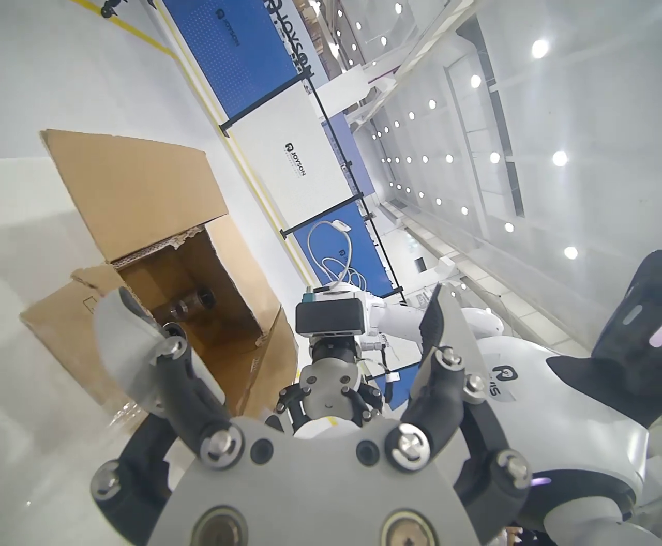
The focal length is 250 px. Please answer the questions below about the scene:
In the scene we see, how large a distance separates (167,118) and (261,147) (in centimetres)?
108.2

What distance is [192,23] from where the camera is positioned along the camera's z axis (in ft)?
7.489

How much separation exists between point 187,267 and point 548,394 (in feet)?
2.120

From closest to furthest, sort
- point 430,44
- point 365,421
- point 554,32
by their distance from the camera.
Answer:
point 365,421 < point 554,32 < point 430,44

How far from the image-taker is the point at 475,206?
5881 millimetres

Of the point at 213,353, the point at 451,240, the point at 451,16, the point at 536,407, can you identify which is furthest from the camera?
the point at 451,240

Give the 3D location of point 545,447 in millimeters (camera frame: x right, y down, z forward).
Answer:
(297, 221, 293)

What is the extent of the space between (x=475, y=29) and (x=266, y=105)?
4.233 metres

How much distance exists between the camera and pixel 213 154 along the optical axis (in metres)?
2.355

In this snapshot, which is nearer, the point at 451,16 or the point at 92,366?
the point at 92,366

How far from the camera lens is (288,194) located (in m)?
2.986

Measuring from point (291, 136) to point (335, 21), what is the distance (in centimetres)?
522.1

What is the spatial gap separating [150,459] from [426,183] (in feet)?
27.260

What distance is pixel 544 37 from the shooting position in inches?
118.03

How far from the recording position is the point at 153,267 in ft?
1.475

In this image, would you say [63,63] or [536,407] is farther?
[63,63]

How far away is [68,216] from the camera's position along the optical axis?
34.8 cm

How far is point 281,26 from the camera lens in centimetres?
239.7

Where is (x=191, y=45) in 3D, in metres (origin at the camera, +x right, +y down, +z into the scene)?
(-1.285, -2.387, 2.371)

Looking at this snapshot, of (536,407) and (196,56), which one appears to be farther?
(196,56)

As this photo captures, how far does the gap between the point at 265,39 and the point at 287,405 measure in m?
3.265

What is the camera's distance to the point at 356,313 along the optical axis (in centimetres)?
23.4

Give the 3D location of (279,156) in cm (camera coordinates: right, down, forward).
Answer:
(-42.7, -136.8, 278.9)
